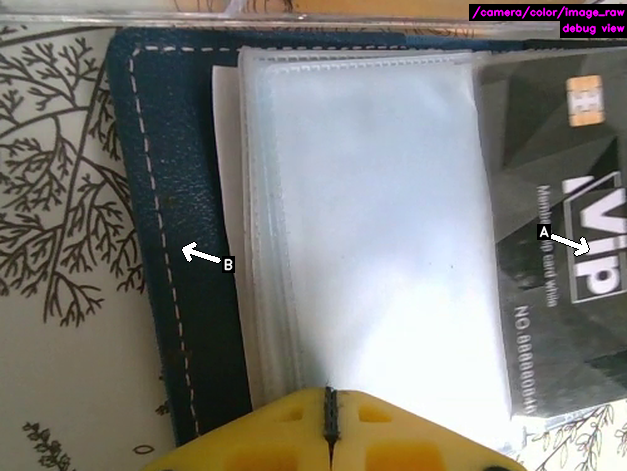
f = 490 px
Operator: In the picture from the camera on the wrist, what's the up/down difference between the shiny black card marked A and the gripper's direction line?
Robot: 1.9 centimeters up
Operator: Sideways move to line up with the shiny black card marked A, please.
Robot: 6.2 centimeters right
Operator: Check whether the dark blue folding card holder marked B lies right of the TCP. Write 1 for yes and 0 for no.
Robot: 0
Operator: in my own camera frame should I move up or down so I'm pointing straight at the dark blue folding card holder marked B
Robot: Up
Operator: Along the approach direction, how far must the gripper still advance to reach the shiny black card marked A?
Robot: 3.4 centimeters
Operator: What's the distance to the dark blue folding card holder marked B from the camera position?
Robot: 8.2 centimeters
